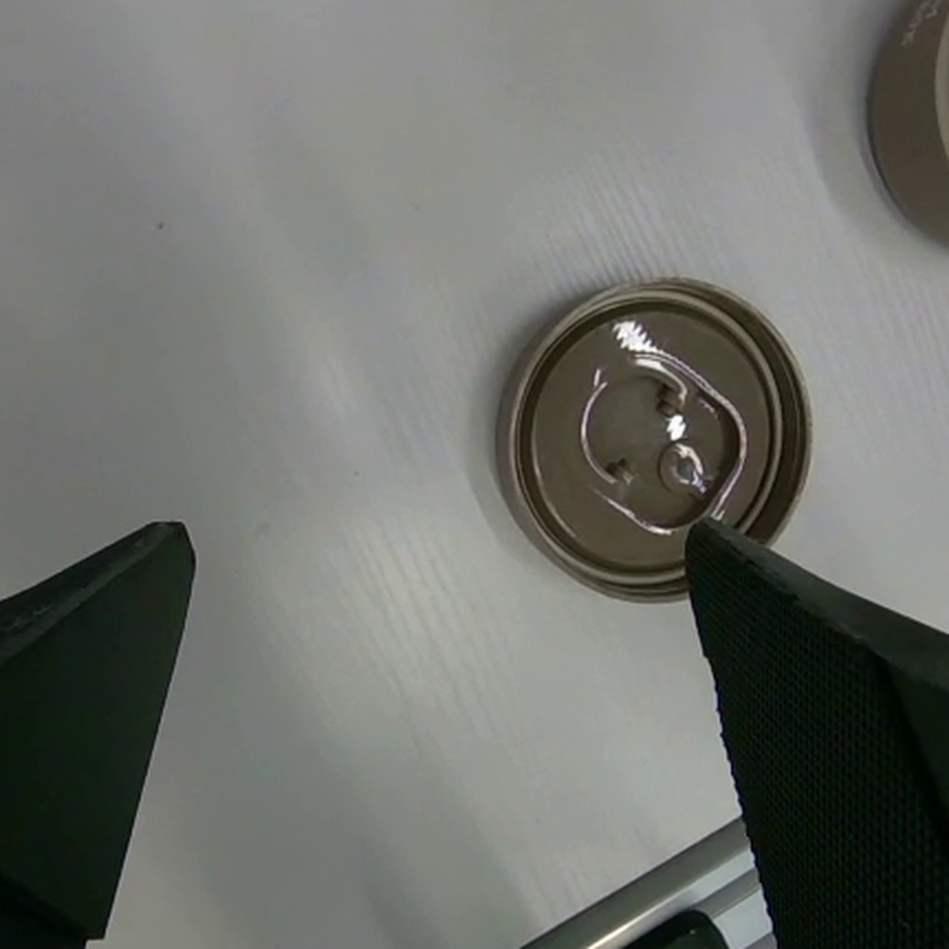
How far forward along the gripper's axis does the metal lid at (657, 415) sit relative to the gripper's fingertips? 13 cm.
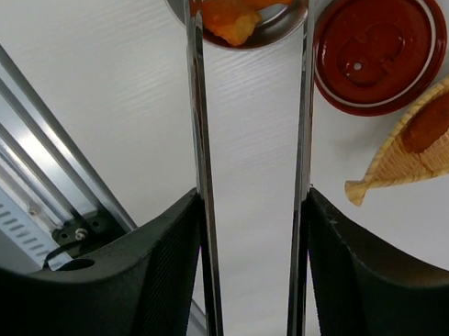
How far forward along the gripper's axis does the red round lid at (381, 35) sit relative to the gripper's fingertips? 19 cm.
